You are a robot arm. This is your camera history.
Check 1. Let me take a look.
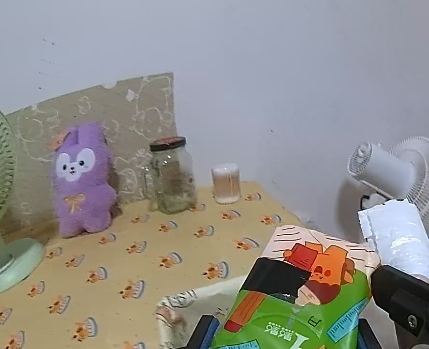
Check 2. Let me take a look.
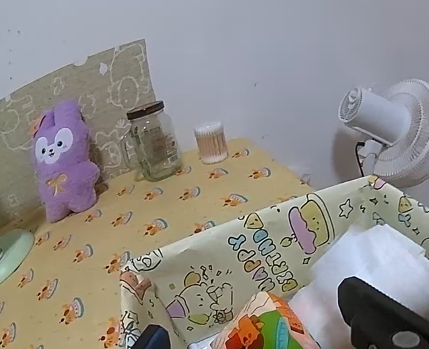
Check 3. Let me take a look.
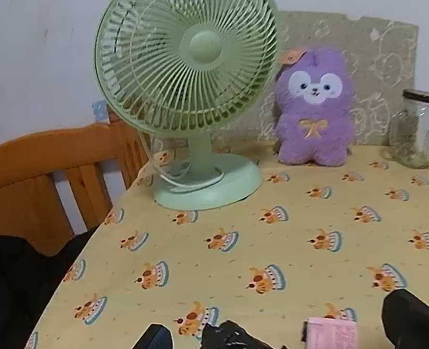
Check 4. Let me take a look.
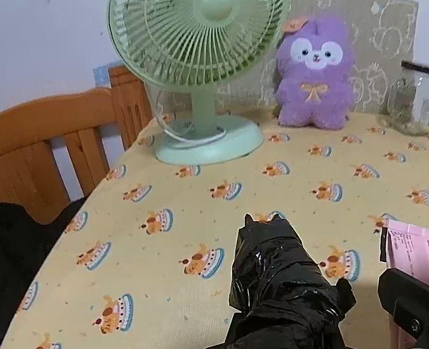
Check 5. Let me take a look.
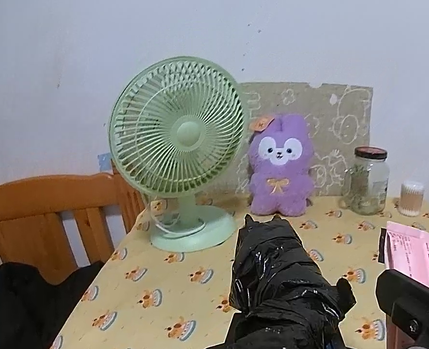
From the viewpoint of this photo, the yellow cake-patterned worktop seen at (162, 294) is 0.404 meters away.
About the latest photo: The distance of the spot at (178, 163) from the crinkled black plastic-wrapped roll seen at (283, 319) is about 0.368 meters.
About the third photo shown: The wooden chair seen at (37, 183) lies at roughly 0.703 meters from the camera.
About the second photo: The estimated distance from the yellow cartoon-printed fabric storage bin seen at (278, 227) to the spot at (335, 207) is 0.046 meters.
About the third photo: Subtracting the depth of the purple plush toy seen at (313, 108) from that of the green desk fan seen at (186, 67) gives -0.172 meters.
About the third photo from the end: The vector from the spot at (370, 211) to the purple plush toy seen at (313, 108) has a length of 0.205 meters.
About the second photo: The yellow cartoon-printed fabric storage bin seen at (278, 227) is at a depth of 0.193 meters.
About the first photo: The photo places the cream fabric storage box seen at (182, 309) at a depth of 0.190 meters.
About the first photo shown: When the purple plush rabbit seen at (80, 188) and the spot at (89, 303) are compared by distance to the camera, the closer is the spot at (89, 303).
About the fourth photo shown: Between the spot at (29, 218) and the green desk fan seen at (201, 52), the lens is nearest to the green desk fan seen at (201, 52).
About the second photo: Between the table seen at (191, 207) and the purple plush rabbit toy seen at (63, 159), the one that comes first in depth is the table.
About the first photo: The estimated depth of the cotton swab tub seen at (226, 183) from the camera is 0.597 meters.
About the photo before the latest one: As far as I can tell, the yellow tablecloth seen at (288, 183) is 0.346 meters from the camera.
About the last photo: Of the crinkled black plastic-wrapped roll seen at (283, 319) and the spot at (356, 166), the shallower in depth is the crinkled black plastic-wrapped roll seen at (283, 319).
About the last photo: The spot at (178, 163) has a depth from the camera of 0.437 meters.
